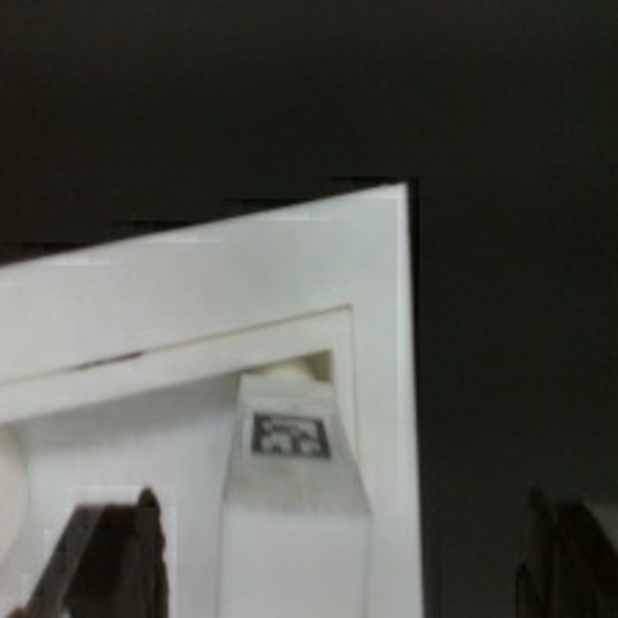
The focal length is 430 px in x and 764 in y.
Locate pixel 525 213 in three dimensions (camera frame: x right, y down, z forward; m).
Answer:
(0.087, -0.021, 0.179)

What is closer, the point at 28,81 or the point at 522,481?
the point at 28,81

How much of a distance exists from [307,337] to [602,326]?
0.433 ft

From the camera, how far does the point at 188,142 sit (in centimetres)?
16.4

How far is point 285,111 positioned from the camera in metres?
0.167

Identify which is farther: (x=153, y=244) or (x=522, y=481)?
(x=522, y=481)

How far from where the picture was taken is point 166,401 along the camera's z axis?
171 mm

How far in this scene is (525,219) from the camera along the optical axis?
0.180 m

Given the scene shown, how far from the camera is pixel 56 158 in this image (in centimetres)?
16.1

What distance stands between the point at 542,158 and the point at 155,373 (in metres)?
0.156

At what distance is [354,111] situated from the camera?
0.169 m

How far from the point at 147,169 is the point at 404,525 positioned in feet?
0.393

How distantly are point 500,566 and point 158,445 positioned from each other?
0.149 metres

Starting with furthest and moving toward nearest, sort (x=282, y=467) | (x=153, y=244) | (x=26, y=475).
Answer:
(x=26, y=475), (x=153, y=244), (x=282, y=467)

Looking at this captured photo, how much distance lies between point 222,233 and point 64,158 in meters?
0.067

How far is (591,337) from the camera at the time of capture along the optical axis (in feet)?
0.614

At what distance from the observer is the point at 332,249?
0.145 m

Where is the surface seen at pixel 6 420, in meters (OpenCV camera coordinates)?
(-0.099, 0.021, 0.142)

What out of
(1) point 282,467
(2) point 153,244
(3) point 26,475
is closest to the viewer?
(1) point 282,467

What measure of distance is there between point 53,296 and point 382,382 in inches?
4.25

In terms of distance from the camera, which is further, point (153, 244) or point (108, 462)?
point (108, 462)

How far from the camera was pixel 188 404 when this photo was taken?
6.75 inches

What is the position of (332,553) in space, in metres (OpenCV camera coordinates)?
(0.004, 0.030, 0.092)
